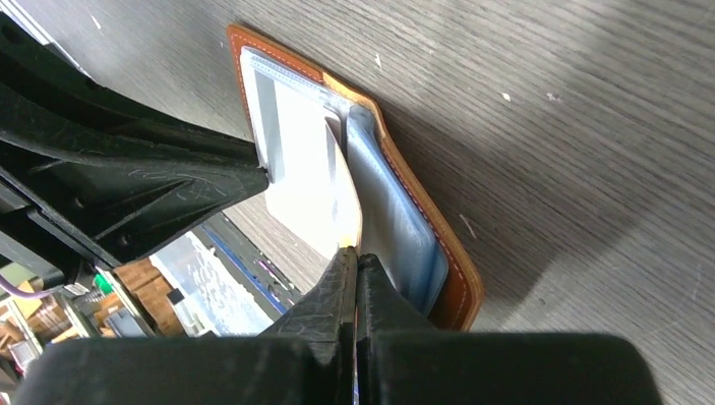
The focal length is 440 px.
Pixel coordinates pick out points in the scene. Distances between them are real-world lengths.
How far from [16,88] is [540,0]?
188 millimetres

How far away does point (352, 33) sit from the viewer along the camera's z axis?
0.140 m

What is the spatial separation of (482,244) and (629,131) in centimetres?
6.3

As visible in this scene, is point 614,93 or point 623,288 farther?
point 623,288

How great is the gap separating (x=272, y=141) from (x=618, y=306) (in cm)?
14.9

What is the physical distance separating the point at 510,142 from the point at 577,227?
0.094 feet

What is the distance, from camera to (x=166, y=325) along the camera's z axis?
387.2 cm

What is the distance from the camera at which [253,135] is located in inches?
9.04

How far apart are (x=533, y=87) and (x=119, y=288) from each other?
453.2 cm

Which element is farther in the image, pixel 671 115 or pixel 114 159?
pixel 114 159

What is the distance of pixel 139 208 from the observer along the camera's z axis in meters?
0.196

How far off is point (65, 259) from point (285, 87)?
0.407 feet

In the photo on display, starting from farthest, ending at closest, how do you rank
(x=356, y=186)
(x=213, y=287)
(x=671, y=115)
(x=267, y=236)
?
(x=213, y=287) > (x=267, y=236) > (x=356, y=186) > (x=671, y=115)

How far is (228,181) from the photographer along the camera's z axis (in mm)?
207

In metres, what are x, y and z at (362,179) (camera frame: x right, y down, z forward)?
(0.002, -0.008, 0.156)

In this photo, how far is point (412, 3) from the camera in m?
0.117

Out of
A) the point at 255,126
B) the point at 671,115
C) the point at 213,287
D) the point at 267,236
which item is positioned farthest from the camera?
the point at 213,287

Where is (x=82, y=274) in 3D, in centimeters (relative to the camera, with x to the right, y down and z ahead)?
(-12.2, 3.2, 19.6)

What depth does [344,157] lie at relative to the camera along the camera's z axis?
16.2 centimetres

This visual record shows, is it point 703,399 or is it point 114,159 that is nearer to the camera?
point 703,399

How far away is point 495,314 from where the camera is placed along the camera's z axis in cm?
16.1

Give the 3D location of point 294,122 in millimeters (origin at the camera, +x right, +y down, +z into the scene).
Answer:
(-26, -33, 181)

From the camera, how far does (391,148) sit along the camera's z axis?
5.76 inches
